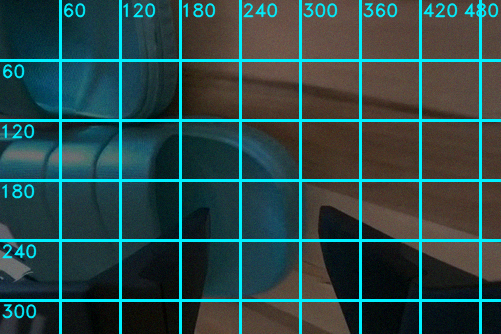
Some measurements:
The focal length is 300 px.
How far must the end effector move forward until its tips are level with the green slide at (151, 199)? 13 millimeters
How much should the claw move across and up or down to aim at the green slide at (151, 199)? 45 millimeters left, 2 millimeters up
